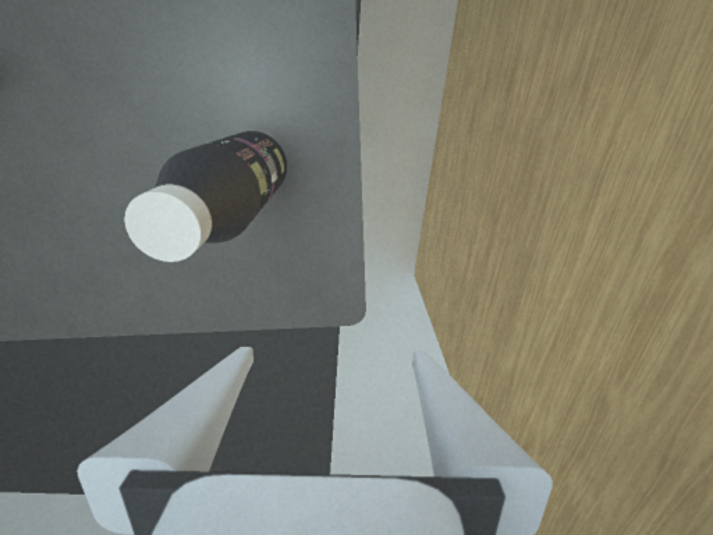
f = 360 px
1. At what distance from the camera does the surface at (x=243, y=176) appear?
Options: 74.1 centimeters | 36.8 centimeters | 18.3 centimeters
18.3 centimeters
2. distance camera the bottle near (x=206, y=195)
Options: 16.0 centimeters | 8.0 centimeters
16.0 centimeters
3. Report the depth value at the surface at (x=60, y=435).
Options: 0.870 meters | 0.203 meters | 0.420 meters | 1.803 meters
0.420 meters
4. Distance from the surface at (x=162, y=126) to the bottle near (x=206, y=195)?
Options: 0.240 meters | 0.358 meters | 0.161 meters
0.161 meters
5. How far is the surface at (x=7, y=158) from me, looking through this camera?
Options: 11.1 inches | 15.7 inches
11.1 inches
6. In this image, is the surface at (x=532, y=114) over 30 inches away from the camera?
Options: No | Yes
No
